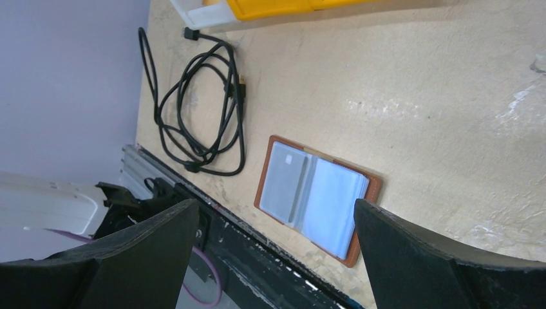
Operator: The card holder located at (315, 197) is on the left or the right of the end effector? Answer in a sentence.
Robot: With the gripper as reference, the card holder located at (315, 197) sits to the right.
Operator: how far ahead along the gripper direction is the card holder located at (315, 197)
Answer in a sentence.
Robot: The card holder located at (315, 197) lies ahead of the gripper tips, along the gripper axis, by 0.103 m.
